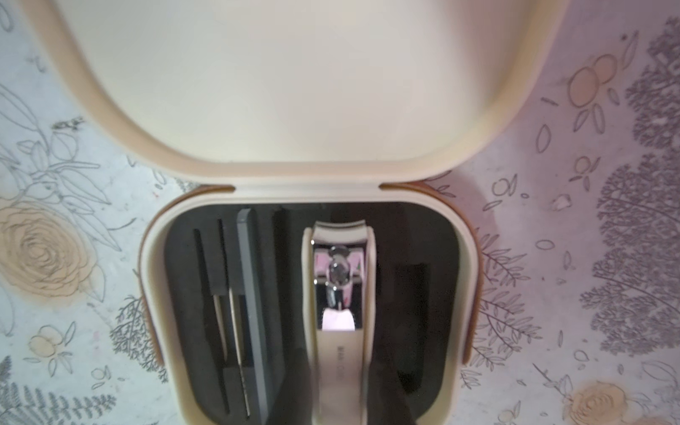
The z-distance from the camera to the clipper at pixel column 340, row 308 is 8.7 cm.
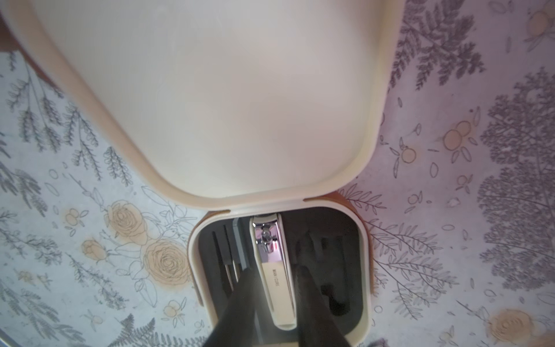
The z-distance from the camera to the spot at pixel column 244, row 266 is 12.7 cm.
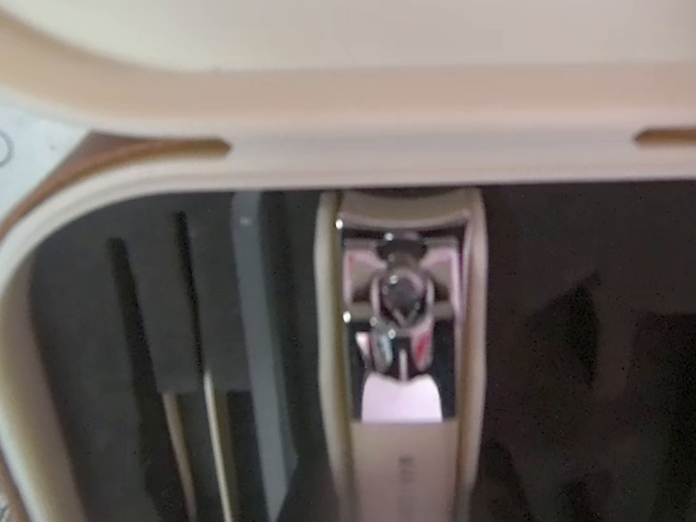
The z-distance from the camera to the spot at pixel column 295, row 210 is 7.7 cm.
